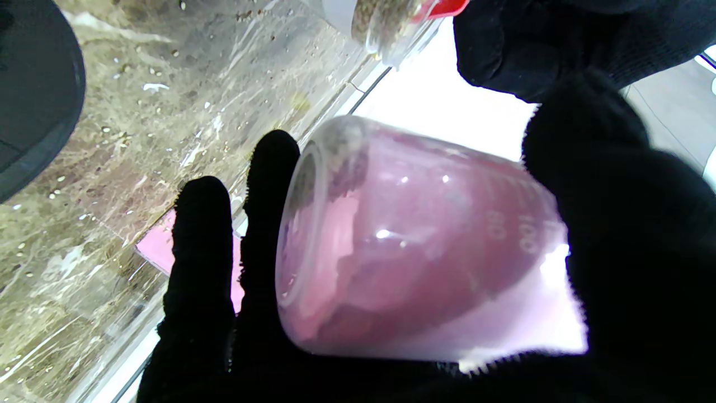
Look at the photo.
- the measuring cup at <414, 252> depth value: 7.0 cm.
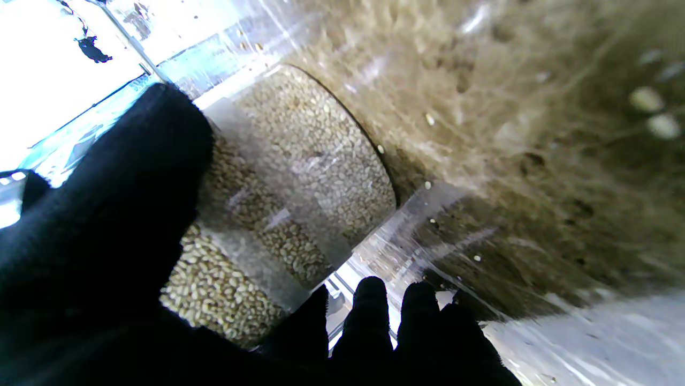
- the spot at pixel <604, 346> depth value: 7.5 cm.
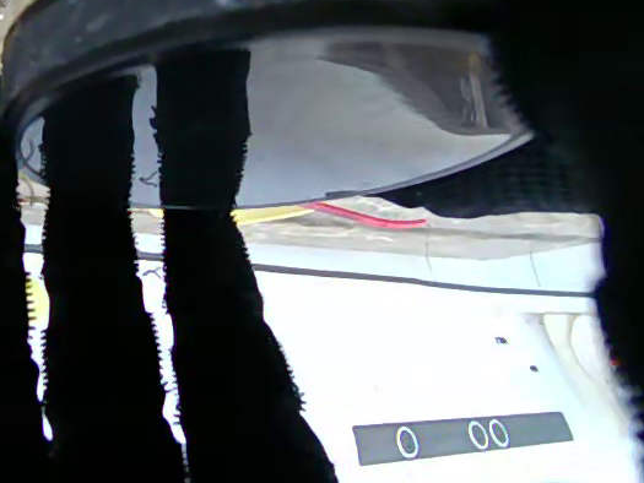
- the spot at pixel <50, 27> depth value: 7.8 cm.
